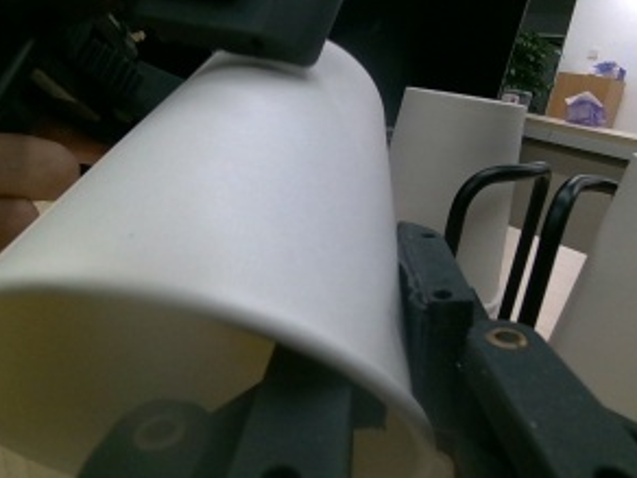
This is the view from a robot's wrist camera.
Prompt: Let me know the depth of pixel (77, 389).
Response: approximately 0.109m

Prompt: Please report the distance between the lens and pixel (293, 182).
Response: approximately 0.081m

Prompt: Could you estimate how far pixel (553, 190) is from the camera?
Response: approximately 1.520m

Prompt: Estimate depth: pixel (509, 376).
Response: approximately 0.062m

